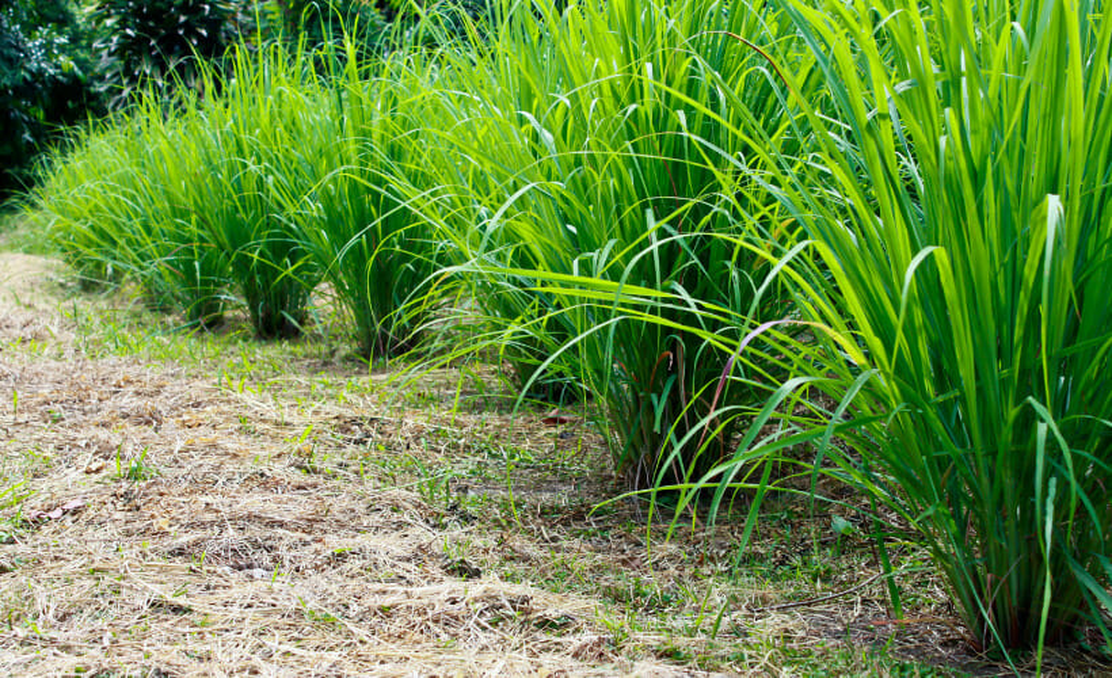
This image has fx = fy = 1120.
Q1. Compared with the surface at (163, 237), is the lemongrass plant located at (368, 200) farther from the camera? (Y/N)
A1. N.

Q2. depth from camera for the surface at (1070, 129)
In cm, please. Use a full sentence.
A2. The z-distance from the camera to the surface at (1070, 129) is 220.9 centimetres.

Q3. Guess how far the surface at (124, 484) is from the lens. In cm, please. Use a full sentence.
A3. The surface at (124, 484) has a depth from the camera of 315.9 centimetres.

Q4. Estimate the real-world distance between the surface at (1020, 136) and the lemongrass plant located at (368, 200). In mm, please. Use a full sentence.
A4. The actual distance between the surface at (1020, 136) and the lemongrass plant located at (368, 200) is close to 2524 millimetres.

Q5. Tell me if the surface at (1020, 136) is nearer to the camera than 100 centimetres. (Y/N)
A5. N.

